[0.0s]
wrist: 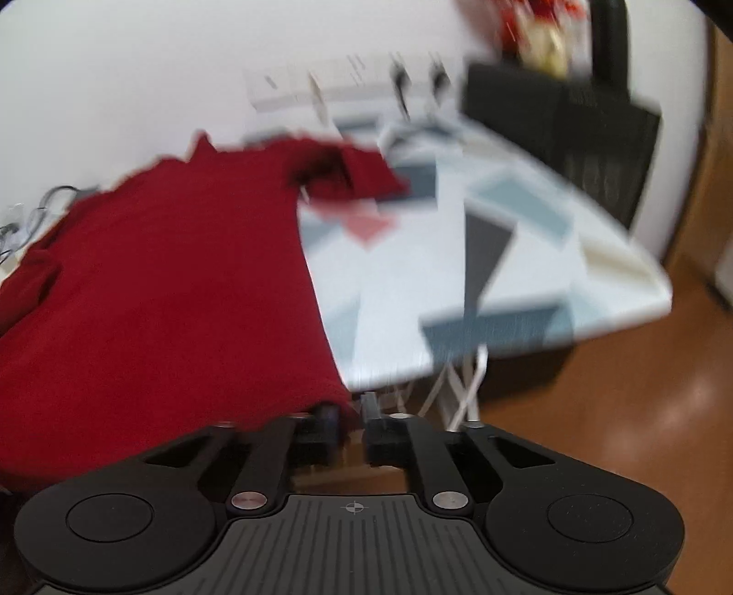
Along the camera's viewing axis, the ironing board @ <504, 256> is 11 in out.
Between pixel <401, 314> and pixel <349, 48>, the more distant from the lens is pixel <349, 48>.
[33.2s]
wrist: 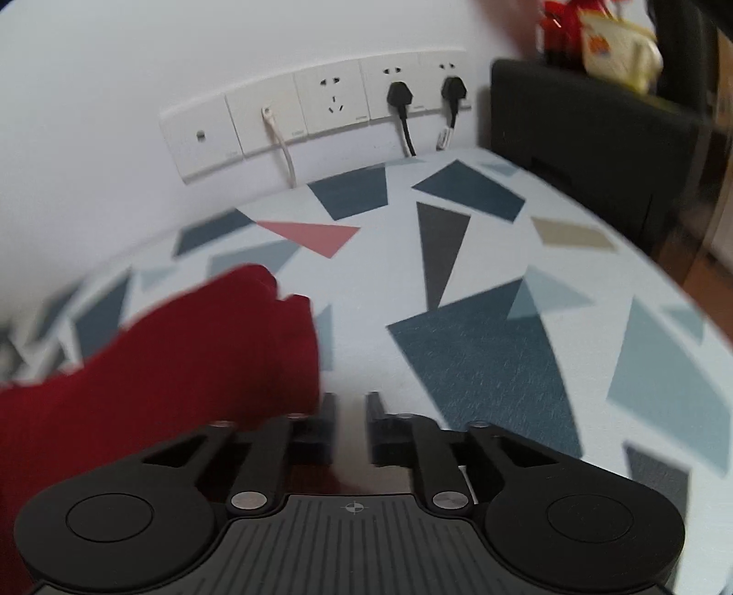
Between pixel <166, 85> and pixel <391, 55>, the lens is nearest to pixel <166, 85>.
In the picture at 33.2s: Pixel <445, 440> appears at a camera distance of 3 in.
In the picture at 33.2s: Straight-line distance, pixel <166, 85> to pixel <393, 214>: 12 in.
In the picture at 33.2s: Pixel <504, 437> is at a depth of 3 in.
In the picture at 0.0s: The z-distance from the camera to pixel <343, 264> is 11 in.
